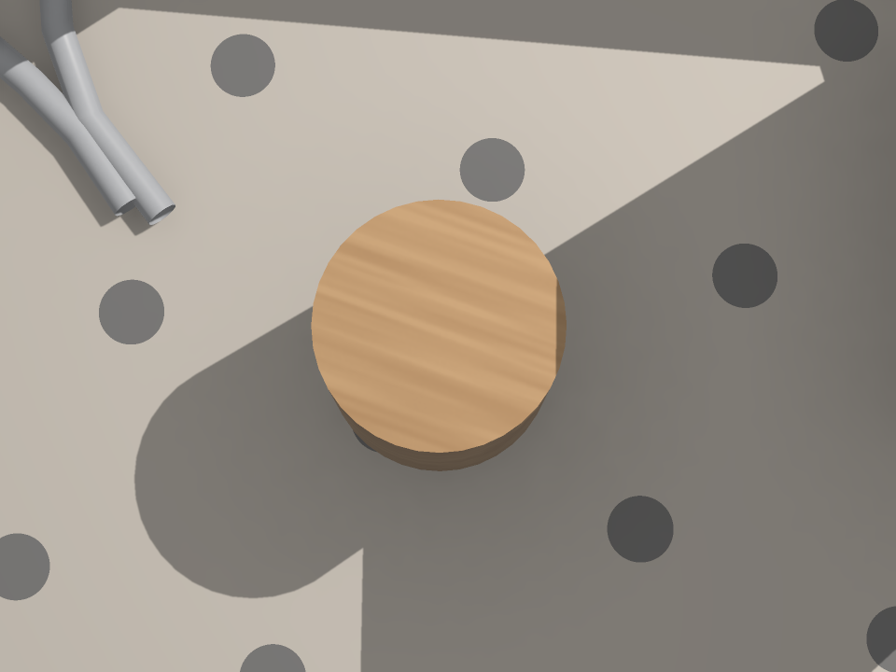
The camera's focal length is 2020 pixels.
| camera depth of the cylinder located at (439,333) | 36.2 centimeters |
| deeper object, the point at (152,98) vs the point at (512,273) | the point at (152,98) |
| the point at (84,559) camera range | 41.0 centimeters |
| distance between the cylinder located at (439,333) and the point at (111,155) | 9.2 centimeters |
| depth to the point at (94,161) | 41.4 centimeters |
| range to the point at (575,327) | 41.6 centimeters |
